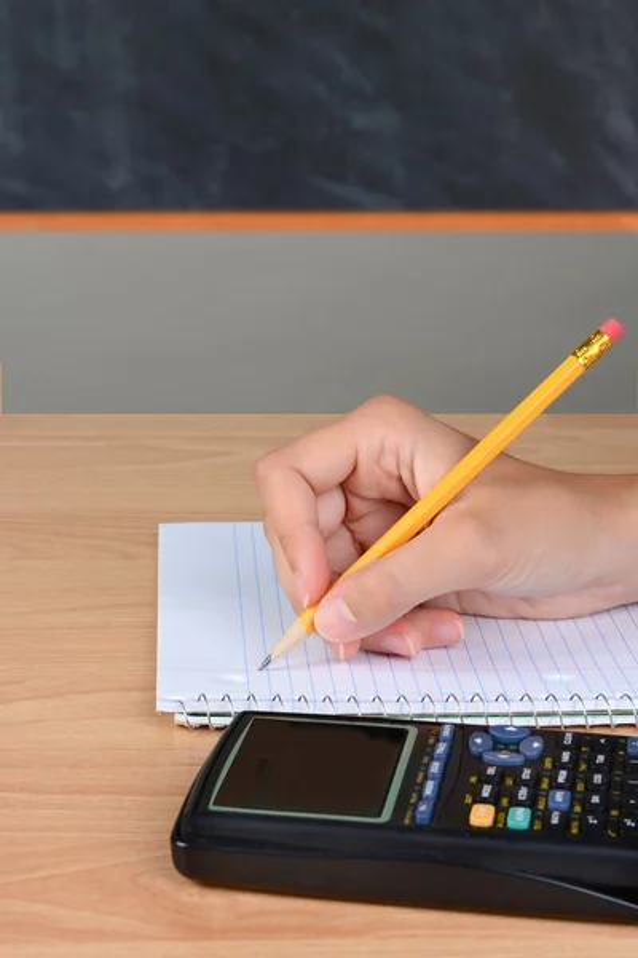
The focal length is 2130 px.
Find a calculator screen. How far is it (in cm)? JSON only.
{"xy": [315, 768], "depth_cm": 61.0}
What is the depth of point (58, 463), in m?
0.90
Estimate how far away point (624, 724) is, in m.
0.67
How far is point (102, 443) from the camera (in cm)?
92.9
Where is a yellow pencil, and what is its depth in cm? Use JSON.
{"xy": [468, 467], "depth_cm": 72.0}
